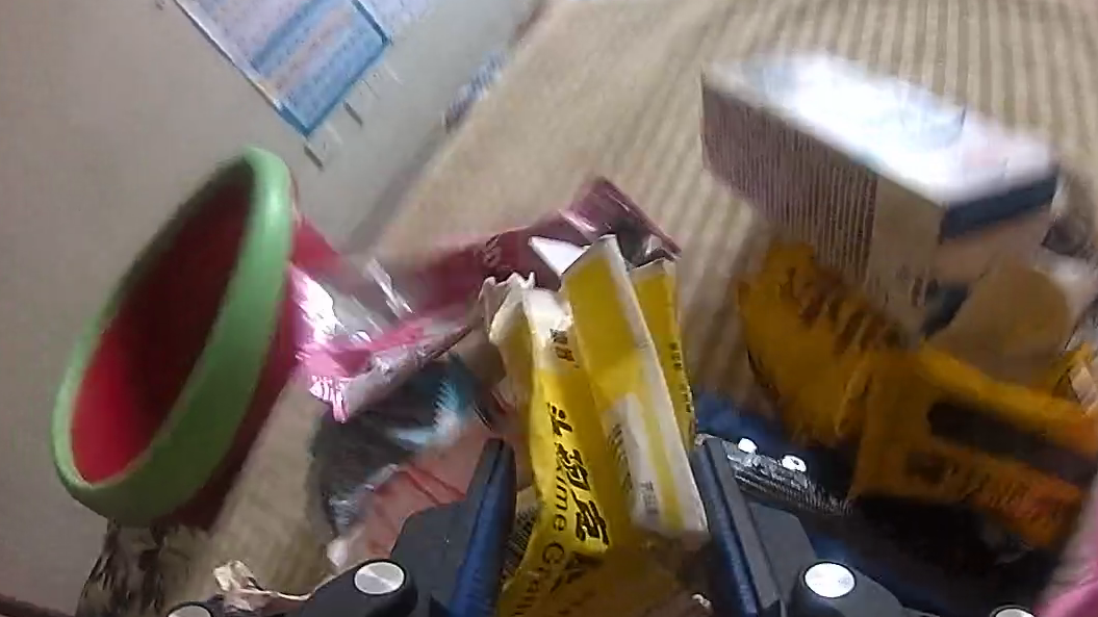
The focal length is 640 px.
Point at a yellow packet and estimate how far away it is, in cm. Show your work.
Location: (618, 355)
Endpoints: (596, 407), (666, 385)
Span in pixels = sqrt((666 - 596)^2 + (407 - 385)^2) = 73 px
True span: about 1.3 cm
Depth = focal length * true span / span in pixels = 640 * 1.3 / 73 = 11.4 cm
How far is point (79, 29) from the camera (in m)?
1.022
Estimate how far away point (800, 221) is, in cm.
17.2
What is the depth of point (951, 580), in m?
0.115
